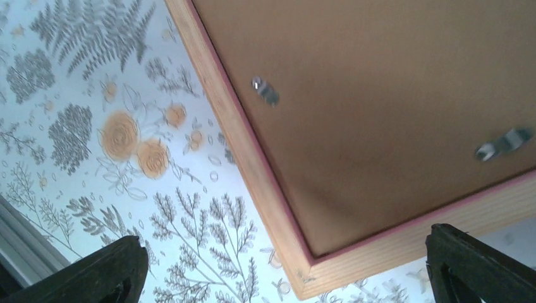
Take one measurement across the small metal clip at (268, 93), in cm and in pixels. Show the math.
Physical span ≈ 2.3 cm
Opposite edges: (253, 77), (277, 103)
Span in pixels = √((277 - 253)² + (103 - 77)²) = 35 px
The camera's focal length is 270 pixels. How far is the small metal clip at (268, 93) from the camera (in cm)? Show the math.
Depth = focal length · physical span / span in pixels = 270 · 2.3 / 35 = 17.7 cm
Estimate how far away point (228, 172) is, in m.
0.19
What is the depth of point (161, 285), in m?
0.20
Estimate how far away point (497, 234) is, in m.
0.13
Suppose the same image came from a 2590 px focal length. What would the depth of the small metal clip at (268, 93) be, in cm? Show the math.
Depth = focal length · physical span / span in pixels = 2590 · 2.3 / 35 = 170.2 cm
